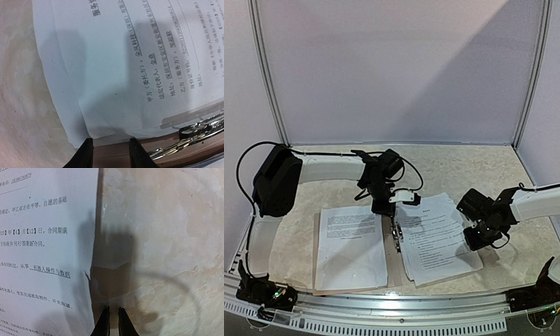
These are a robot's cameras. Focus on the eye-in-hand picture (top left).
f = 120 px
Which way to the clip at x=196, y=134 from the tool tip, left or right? That's right.
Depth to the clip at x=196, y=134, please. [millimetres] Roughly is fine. About 83 mm from the camera.
